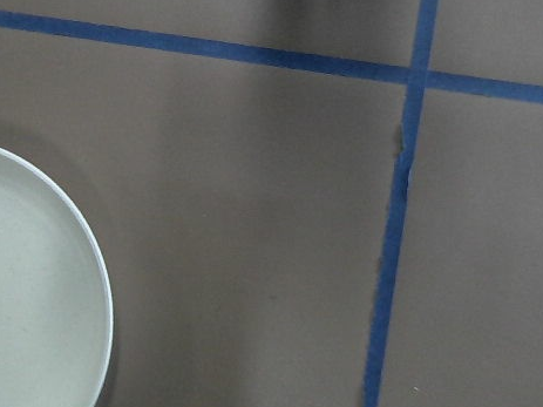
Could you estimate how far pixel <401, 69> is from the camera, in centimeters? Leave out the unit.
31.4
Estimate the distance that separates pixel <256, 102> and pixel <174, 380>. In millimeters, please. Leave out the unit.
171
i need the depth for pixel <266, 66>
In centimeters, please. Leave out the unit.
31.4
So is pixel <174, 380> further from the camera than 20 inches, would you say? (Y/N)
N
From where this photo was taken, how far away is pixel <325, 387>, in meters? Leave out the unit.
0.321
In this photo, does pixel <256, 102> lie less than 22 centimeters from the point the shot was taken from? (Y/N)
N
